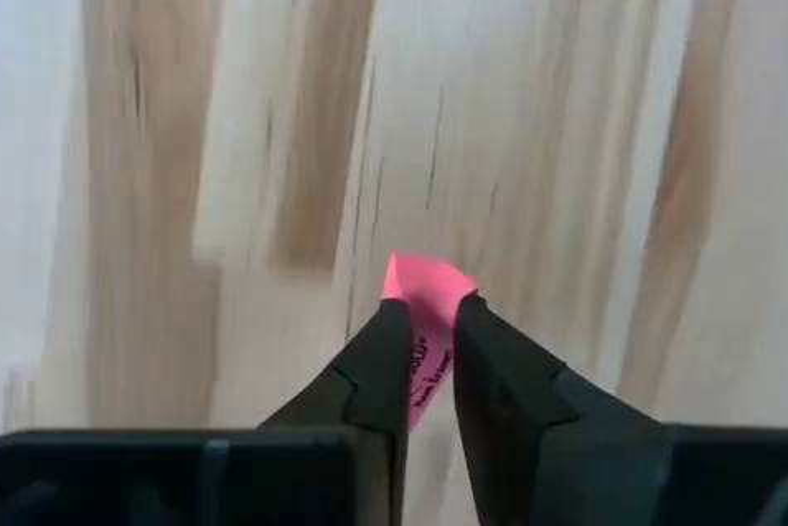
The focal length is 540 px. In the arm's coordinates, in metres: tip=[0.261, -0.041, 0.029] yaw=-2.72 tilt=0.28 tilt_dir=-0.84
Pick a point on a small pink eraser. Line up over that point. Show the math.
Small pink eraser: at (431, 277)
Where the gripper would land: (437, 286)
Error right in the image ≈ -0.001 m
Error up in the image ≈ 0.009 m
Image right, in the arm's axes = (cos(yaw), sin(yaw)) = (cos(-2.72), sin(-2.72)) = (-0.912, -0.409)
Image up, in the arm's axes = (-sin(yaw), cos(yaw)) = (0.409, -0.912)
Move = error right · image right + error up · image up = -0.001 · (-0.912, -0.409) + 0.009 · (0.409, -0.912) = (0.005, -0.008) m
Target = tip + move = (0.261, -0.041) + (0.005, -0.008) = (0.266, -0.049) m
Length of the move = √(0.005² + (-0.008)²) = 0.009 m
Lined up already (within 0.02 m)? 0.009 < 0.02, so yes
